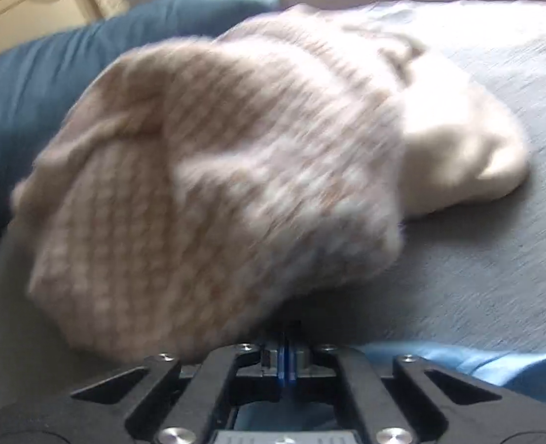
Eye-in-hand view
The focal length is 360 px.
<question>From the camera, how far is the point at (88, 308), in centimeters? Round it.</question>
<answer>19 centimeters</answer>
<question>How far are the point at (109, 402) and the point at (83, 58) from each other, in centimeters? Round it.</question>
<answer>66 centimeters</answer>
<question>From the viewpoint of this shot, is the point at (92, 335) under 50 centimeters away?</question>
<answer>Yes</answer>
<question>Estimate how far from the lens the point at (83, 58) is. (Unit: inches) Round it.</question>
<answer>22 inches</answer>
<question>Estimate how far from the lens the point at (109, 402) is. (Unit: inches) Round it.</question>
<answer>3 inches</answer>
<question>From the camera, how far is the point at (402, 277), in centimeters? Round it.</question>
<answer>17 centimeters</answer>
